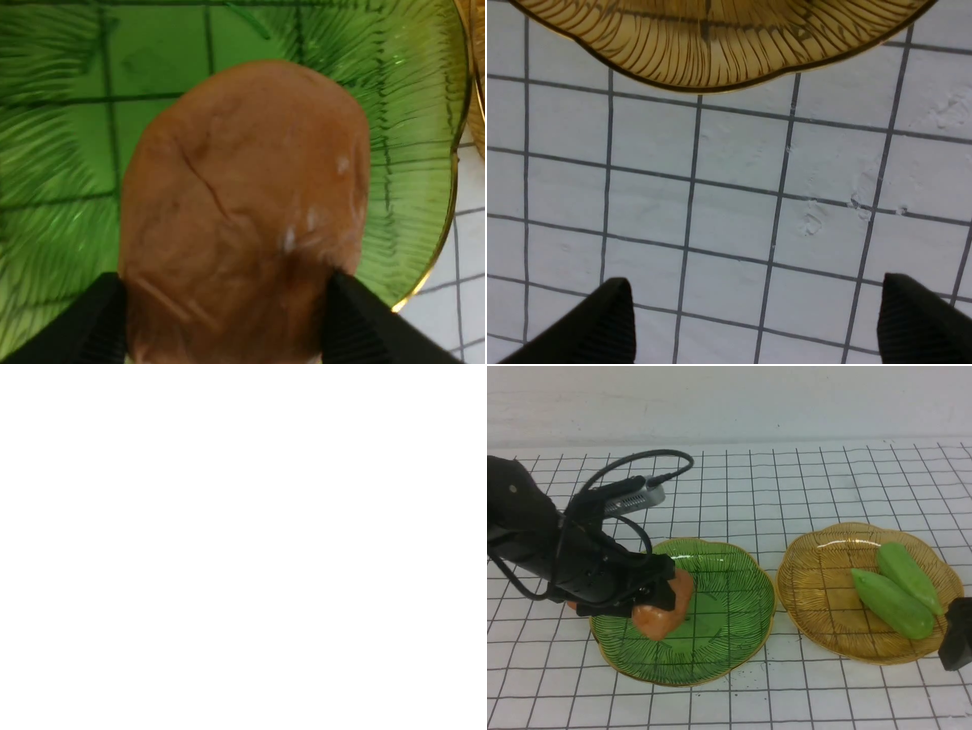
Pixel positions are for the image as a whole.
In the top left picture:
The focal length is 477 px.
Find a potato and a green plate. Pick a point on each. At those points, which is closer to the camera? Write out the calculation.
Potato: pixel (246, 179), depth ≈ 10.0 cm
Green plate: pixel (7, 153), depth ≈ 18.7 cm
Compare the depths: 10.0 < 18.7
Answer: potato
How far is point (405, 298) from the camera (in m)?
0.22
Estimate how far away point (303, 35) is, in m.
0.24
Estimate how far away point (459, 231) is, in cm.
28.5
